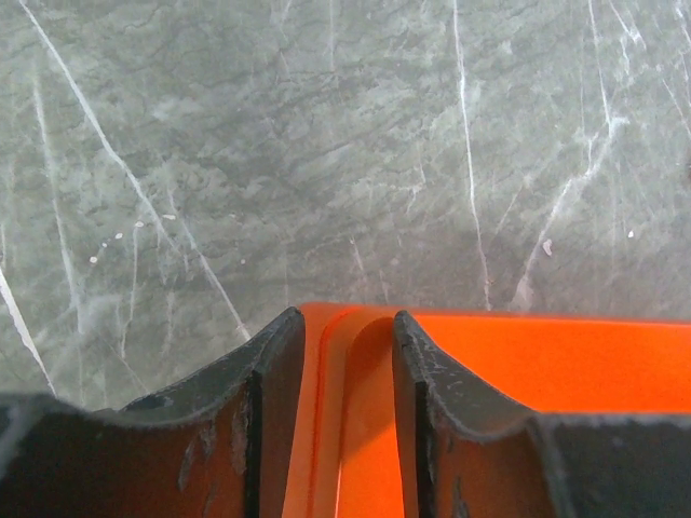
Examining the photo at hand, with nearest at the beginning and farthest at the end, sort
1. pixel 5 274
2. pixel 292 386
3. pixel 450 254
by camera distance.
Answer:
1. pixel 292 386
2. pixel 5 274
3. pixel 450 254

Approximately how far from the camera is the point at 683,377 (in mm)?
219

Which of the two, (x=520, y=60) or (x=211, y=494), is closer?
(x=211, y=494)

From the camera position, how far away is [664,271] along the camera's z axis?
1.043 ft

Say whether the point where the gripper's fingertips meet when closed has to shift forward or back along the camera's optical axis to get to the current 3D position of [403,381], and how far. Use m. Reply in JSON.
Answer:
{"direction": "back", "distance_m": 0.040}

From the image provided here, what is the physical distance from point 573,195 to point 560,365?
141 millimetres

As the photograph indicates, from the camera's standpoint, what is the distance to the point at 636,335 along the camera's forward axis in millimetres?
206

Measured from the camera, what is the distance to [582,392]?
0.637 feet

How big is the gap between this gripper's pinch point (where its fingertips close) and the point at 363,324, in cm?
0.6

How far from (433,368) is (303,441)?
80 millimetres

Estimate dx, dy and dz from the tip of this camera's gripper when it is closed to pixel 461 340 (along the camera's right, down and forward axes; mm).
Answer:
(43, 12, 21)

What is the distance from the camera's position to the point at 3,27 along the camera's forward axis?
7.11 inches

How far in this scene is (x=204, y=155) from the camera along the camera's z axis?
20.6 centimetres

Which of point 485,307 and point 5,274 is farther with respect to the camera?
point 485,307

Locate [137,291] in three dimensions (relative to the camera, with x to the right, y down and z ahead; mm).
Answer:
(-85, 14, 194)

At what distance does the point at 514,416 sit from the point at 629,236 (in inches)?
11.53

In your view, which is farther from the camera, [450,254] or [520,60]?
[520,60]

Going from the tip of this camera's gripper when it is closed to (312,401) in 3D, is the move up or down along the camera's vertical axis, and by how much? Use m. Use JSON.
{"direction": "down", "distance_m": 0.030}

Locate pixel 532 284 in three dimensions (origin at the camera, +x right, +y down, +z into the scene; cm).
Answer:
(11.1, 1.5, 27.2)

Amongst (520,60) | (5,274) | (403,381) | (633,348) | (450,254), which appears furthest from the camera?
(520,60)

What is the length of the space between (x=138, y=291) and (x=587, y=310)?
10.13 inches

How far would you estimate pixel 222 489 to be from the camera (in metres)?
0.071

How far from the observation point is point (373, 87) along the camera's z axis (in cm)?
23.8

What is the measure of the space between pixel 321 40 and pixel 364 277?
0.118 meters

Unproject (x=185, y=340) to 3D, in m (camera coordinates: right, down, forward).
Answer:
(-0.068, 0.035, 0.200)

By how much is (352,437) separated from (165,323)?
0.317ft

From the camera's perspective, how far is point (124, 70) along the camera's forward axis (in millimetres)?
195
